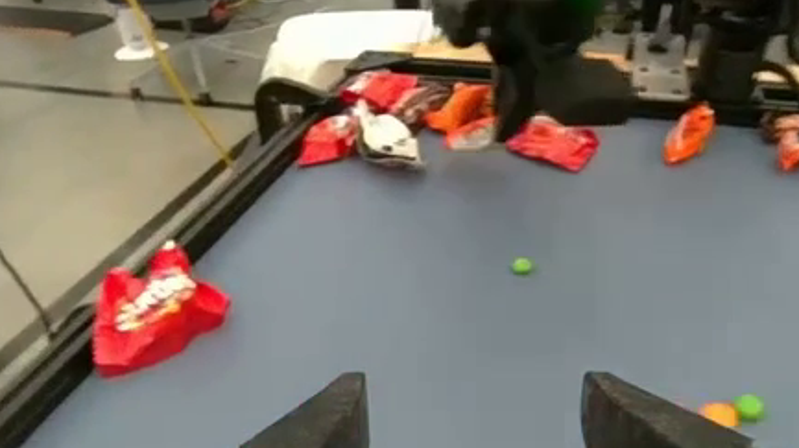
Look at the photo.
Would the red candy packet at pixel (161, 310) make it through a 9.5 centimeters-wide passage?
Yes.
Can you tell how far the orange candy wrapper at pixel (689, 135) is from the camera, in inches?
19.7 inches.
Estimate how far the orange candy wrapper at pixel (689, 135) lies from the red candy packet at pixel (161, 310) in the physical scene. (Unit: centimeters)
43.3 centimeters.
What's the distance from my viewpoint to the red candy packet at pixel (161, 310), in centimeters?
34.2 centimeters.
